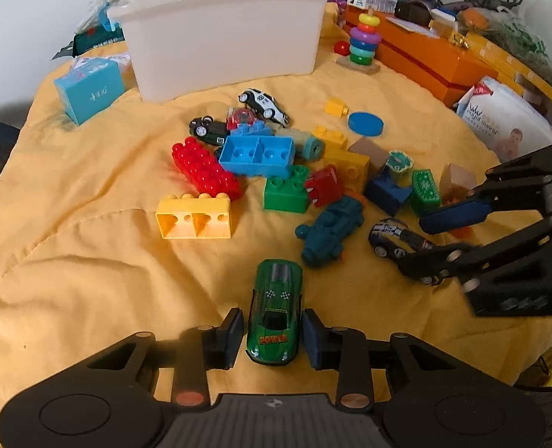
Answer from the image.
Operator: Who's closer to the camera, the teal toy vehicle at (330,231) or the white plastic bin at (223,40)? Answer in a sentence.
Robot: The teal toy vehicle is closer to the camera.
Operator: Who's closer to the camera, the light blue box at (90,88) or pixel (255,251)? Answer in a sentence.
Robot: Pixel (255,251) is closer to the camera.
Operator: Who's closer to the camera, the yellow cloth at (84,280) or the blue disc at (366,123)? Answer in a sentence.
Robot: The yellow cloth is closer to the camera.
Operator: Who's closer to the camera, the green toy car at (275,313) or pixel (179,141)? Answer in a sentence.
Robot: The green toy car at (275,313) is closer to the camera.
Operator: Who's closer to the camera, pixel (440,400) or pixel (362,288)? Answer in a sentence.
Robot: Pixel (440,400) is closer to the camera.
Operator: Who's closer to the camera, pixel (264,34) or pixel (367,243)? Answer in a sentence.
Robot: Pixel (367,243) is closer to the camera.
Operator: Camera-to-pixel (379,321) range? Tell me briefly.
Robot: Looks like 155 millimetres.
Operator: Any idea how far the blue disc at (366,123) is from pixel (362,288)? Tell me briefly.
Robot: Roughly 189 millimetres in a straight line.
